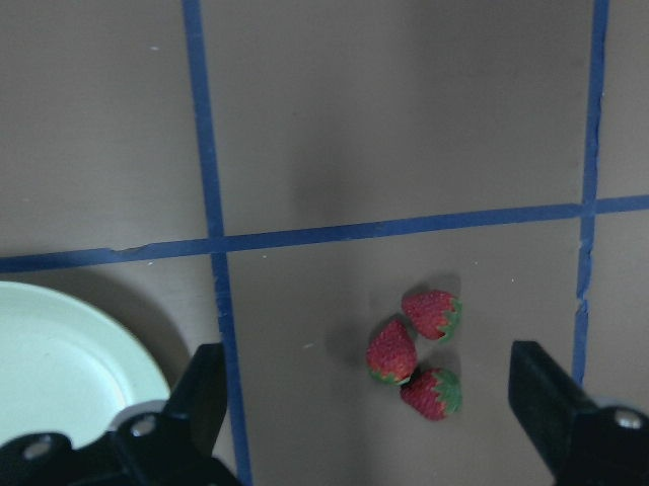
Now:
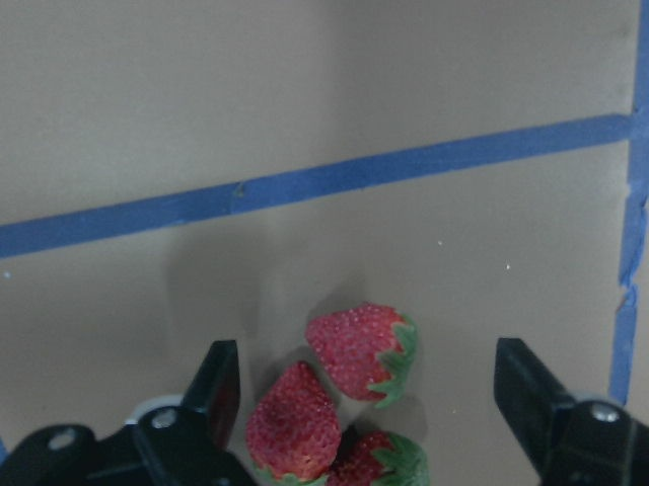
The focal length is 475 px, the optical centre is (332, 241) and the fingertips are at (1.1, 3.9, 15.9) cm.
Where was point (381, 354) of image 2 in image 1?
[444, 312]
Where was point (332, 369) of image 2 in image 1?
[416, 319]
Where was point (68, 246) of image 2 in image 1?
[295, 245]
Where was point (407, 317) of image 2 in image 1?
[457, 298]
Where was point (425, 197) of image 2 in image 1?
[469, 238]
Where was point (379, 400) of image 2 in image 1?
[440, 337]
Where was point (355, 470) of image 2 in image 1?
[421, 384]
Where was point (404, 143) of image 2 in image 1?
[460, 209]
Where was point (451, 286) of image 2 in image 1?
[481, 287]
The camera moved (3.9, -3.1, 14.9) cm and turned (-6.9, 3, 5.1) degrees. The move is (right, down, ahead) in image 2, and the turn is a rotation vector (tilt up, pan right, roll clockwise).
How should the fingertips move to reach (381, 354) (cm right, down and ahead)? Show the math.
In image 1: (444, 312)
Lens distortion: small
With the camera's turn undone = (444, 312) rotated by (6.9, -3, -5.1) degrees = (420, 245)
Disparity in y = 245 - 354 = -109 px
Pixels from centre = 245 - 241 = 4 px
Depth = (focal length * move down - pixels from centre * move ahead) / disparity = (475 * (-3.1) - 4 * 14.9) / (-109) = (-1472.5 - 59.6) / (-109) = -1532.1 / (-109) = 14.1 cm
Right of the camera = (x - centre x) * depth / focal length = (381 - 332) * 14.1 / 475 = 1.5 cm
Down from the camera = (y - centre y) * depth / focal length = (354 - 241) * 14.1 / 475 = 3.4 cm
Offset = (right, down, depth) - fingertips = (1.5, 3.4, 14.1) - (1.1, 3.9, 15.9) = (0.4, -0.5, -1.8) cm
Between the fingers? yes
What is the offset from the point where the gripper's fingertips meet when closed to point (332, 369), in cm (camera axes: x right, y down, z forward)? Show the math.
In image 1: (416, 319)
Lens distortion: small
With the camera's turn undone = (416, 319) rotated by (6.9, -3, -5.1) degrees = (394, 254)
Disparity in y = 254 - 369 = -115 px
Pixels from centre = 254 - 241 = 13 px
Depth = (focal length * move down - pixels from centre * move ahead) / disparity = (475 * (-3.1) - 13 * 14.9) / (-115) = (-1472.5 - 193.7) / (-115) = -1666.2 / (-115) = 14.5 cm
Right of the camera = (x - centre x) * depth / focal length = (332 - 332) * 14.5 / 475 = 0.0 cm
Down from the camera = (y - centre y) * depth / focal length = (369 - 241) * 14.5 / 475 = 3.9 cm
Offset = (right, down, depth) - fingertips = (0.0, 3.9, 14.5) - (1.1, 3.9, 15.9) = (-1.1, 0.0, -1.4) cm
Between the fingers? yes
